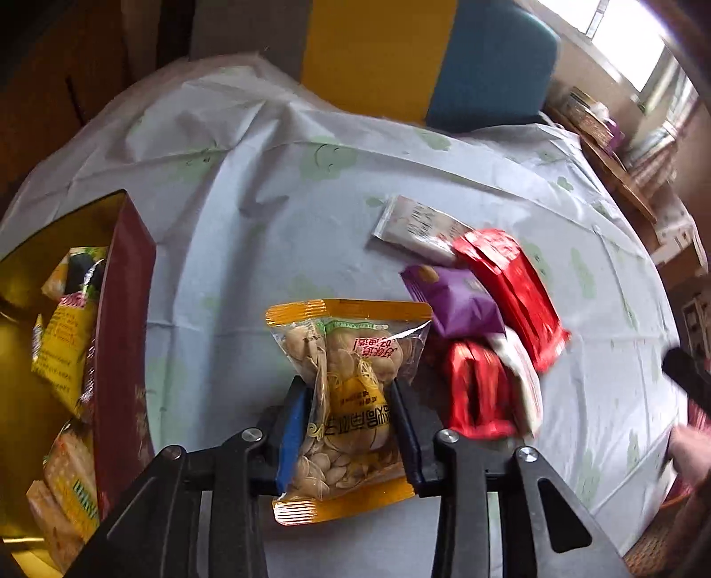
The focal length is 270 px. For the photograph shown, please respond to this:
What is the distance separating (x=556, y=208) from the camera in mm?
264

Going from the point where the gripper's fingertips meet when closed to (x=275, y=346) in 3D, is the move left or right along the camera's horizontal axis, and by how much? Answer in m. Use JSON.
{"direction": "left", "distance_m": 0.039}

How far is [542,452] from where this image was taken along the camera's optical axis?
140 mm

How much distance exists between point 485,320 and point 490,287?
0.145 ft

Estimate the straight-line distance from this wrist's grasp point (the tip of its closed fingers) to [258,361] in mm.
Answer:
49

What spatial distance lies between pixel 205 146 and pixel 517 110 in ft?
2.854

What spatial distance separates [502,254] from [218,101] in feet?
1.255

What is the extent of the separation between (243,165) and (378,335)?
0.610 ft

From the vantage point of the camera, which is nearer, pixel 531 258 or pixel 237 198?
pixel 237 198

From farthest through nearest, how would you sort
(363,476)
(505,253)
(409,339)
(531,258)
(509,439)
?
(531,258) > (505,253) > (509,439) > (409,339) > (363,476)

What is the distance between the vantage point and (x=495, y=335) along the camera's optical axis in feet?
0.440

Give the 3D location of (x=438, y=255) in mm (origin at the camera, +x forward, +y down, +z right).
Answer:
(176, -37, 60)

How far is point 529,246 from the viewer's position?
0.219m

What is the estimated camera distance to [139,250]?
0.453ft

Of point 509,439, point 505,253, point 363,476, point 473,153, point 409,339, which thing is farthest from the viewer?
point 473,153

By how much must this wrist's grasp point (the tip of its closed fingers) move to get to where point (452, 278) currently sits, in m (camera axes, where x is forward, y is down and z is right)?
(0.010, -0.052, 0.056)

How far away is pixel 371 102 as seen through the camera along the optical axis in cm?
61.4

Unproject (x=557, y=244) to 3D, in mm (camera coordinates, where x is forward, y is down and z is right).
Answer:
(234, -74, 233)

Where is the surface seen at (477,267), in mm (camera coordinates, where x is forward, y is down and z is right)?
(166, -29, 85)

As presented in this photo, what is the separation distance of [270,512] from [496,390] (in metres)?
0.131

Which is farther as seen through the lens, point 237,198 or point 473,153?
point 473,153

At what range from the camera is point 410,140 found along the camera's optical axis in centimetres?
25.0

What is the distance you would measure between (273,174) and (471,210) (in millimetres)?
173

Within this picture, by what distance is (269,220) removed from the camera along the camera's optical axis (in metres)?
0.174

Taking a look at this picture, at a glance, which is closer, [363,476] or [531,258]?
[363,476]

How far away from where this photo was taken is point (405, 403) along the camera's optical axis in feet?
0.310

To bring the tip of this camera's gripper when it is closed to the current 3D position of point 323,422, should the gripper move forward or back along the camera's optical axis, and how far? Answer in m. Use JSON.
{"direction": "back", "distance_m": 0.032}
